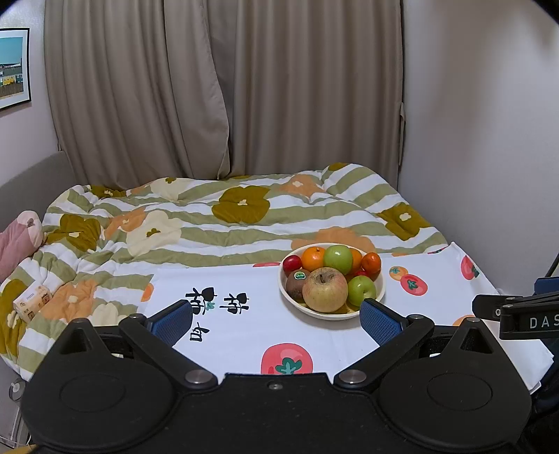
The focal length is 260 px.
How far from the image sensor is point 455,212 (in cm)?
99.9

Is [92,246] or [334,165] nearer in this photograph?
[92,246]

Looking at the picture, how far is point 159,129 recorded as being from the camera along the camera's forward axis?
4.094ft

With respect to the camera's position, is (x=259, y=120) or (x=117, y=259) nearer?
(x=117, y=259)

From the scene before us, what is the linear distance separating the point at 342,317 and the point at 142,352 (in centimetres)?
34.9

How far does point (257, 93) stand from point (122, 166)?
93.7cm

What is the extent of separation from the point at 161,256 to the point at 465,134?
1335 mm

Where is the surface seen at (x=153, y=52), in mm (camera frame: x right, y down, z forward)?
(-645, -1006, 998)

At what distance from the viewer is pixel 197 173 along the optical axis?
136.6 centimetres

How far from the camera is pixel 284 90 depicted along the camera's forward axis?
4.102ft

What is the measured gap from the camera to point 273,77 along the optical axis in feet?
3.82

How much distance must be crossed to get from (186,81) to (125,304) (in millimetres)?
1058

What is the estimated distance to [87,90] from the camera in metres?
1.04

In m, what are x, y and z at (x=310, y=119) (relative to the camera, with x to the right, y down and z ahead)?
(0.198, -0.685, 1.337)

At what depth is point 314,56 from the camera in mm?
1124

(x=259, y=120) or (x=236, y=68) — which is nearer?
(x=236, y=68)

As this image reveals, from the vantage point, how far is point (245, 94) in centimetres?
118.6
